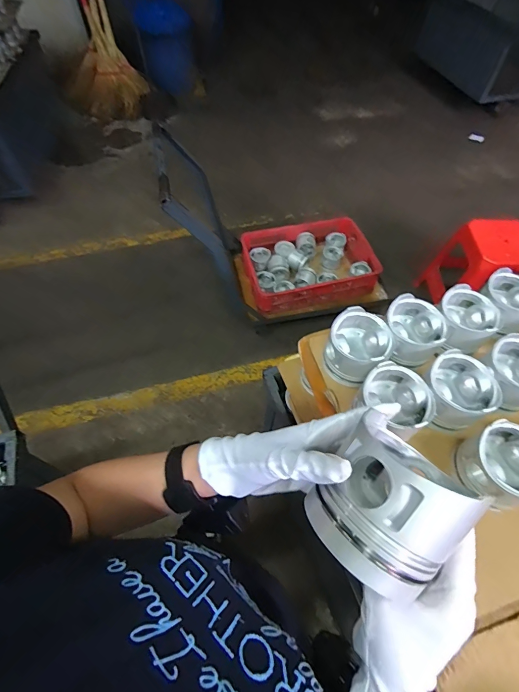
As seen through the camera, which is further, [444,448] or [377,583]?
[444,448]

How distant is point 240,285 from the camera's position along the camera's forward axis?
175.1 centimetres

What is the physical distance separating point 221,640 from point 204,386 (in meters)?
1.377

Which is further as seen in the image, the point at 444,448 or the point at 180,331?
the point at 180,331

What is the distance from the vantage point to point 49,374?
169.8 cm

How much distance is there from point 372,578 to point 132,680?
0.548ft

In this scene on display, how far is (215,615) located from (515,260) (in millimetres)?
1685

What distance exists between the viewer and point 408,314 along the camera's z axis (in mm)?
636

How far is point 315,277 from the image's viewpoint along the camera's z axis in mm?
1637

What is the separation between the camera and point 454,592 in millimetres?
246

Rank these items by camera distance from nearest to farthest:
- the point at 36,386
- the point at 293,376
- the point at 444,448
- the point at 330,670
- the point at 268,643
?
the point at 268,643 < the point at 330,670 < the point at 444,448 < the point at 293,376 < the point at 36,386

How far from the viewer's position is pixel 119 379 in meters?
1.865

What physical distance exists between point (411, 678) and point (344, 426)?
0.175 m

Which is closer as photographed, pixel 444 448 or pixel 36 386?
pixel 444 448

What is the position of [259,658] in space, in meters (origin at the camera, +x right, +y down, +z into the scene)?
(0.000, 0.211, 0.234)

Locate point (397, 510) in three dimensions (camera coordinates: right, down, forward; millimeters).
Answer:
(91, 109, 230)

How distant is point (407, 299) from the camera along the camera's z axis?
0.608m

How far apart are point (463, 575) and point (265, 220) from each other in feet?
7.243

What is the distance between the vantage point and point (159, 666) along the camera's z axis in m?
0.201

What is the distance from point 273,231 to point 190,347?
0.755 meters

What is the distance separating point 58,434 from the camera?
4.880 feet

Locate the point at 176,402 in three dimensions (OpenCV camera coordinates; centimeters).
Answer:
(-37.0, 25.5, 155.7)

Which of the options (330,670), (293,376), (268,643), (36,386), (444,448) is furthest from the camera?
(36,386)
